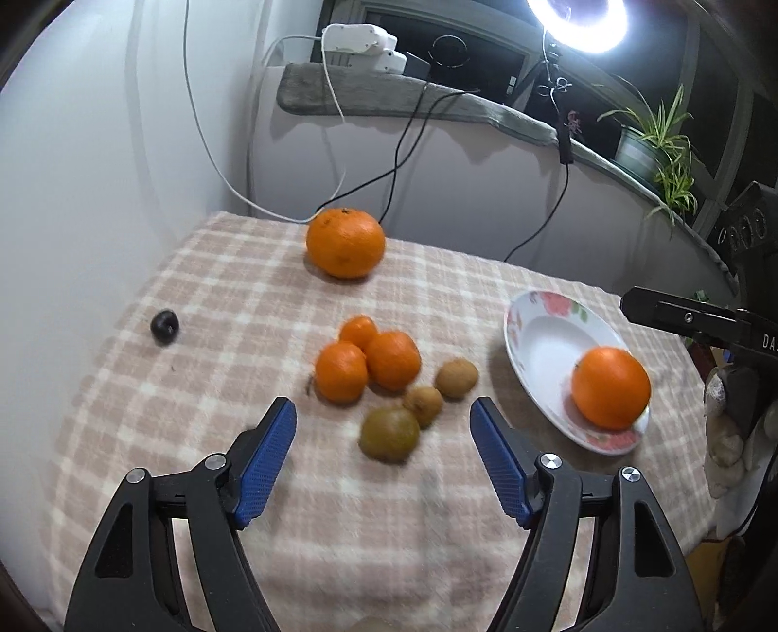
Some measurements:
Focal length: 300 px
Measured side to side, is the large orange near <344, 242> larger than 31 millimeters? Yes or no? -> yes
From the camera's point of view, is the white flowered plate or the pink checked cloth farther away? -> the white flowered plate
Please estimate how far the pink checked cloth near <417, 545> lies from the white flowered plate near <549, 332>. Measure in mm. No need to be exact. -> around 229 millimeters
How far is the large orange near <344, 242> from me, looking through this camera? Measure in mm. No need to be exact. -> around 244 millimeters
